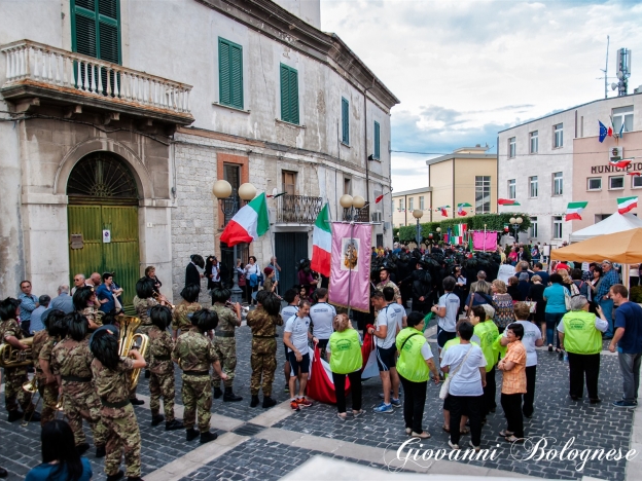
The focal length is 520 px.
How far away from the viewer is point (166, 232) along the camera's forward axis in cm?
1415

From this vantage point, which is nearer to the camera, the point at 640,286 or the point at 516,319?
the point at 516,319

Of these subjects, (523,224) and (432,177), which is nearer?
(523,224)

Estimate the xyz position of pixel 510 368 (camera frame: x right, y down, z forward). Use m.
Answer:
(2.24, 1.51, 6.19)

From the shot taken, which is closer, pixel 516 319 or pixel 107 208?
pixel 516 319

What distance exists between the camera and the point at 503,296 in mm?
8618

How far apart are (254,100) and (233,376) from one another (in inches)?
455

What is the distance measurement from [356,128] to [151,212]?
1400 centimetres

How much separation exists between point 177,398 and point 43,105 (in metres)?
7.11

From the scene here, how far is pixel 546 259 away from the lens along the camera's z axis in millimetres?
29325

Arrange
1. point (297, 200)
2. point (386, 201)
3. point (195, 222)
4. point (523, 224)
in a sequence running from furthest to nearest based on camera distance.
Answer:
1. point (523, 224)
2. point (386, 201)
3. point (297, 200)
4. point (195, 222)

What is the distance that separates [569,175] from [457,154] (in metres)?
17.7

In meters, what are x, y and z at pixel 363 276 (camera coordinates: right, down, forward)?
(0.72, 0.62, 8.86)

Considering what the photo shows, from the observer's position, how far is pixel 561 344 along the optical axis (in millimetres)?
10360

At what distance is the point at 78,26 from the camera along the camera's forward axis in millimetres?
12150

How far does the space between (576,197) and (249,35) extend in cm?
2464

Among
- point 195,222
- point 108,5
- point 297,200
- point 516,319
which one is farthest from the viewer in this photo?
point 297,200

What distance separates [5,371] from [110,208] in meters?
6.60

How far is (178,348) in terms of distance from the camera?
6.32m

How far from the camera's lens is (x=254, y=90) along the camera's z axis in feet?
56.7

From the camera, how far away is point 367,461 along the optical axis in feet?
19.1

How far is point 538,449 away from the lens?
20.0 ft

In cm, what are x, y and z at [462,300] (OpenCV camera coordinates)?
(358, 152, 1324)
